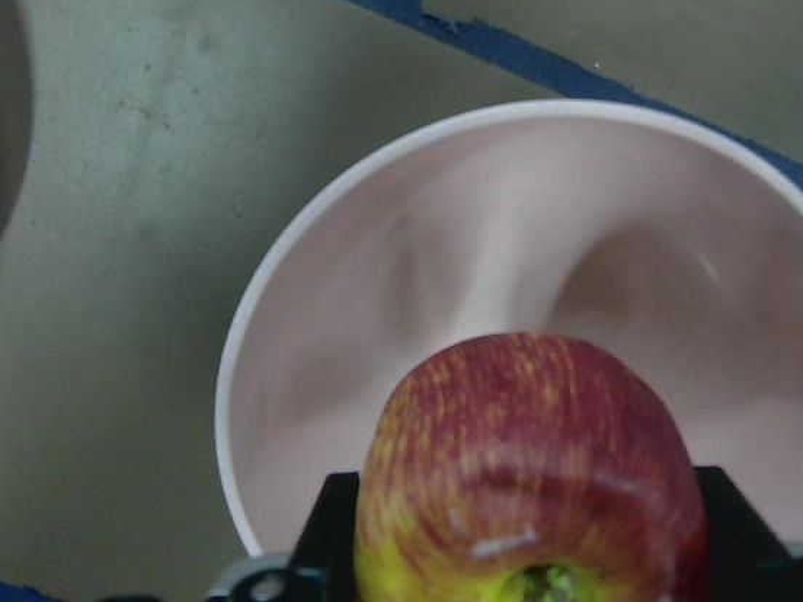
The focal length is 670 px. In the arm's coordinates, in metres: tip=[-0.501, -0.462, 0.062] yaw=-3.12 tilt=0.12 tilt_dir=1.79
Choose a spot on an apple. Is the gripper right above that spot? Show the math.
Apple: at (528, 474)
Spot straight below the gripper: (502, 386)
Gap right in the picture ≈ -0.003 m
Gap up in the picture ≈ 0.031 m, ignoring height (the point only appears below the landing spot because of the viewpoint)
Picture right, in the arm's axes = (cos(yaw), sin(yaw)) = (cos(-3.12), sin(-3.12)) = (-1.000, -0.022)
Picture up, in the arm's axes = (-sin(yaw), cos(yaw)) = (0.022, -1.000)
Move = gap right × picture right + gap up × picture up = -0.003 × (-1.000, -0.022) + 0.031 × (0.022, -1.000) = (0.004, -0.031) m
Target = tip + move = (-0.501, -0.462) + (0.004, -0.031) = (-0.497, -0.493) m
Distance to move = √(0.004² + (-0.031)²) = 0.031 m
Lined up (within 0.02 m)? 0.031 ≥ 0.02, so no
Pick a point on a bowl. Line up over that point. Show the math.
Bowl: at (613, 224)
Spot straight below the gripper: (502, 386)
Gap right in the picture ≈ 0.034 m
Gap up in the picture ≈ 0.054 m
Picture right, in the arm's axes = (cos(yaw), sin(yaw)) = (cos(-3.12), sin(-3.12)) = (-1.000, -0.022)
Picture up, in the arm's axes = (-sin(yaw), cos(yaw)) = (0.022, -1.000)
Move = gap right × picture right + gap up × picture up = 0.034 × (-1.000, -0.022) + 0.054 × (0.022, -1.000) = (-0.033, -0.055) m
Target = tip + move = (-0.501, -0.462) + (-0.033, -0.055) = (-0.534, -0.517) m
Distance to move = √((-0.033)² + (-0.055)²) = 0.064 m
Already lined up (within 0.02 m)? 0.064 ≥ 0.02, so no
